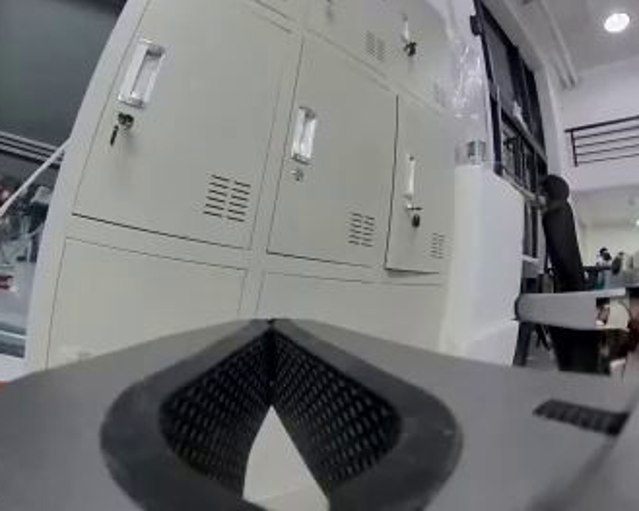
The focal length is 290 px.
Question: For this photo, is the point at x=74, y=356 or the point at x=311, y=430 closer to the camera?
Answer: point at x=311, y=430

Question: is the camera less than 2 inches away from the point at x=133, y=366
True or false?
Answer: False

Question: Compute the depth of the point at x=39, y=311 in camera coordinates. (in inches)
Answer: 11.2

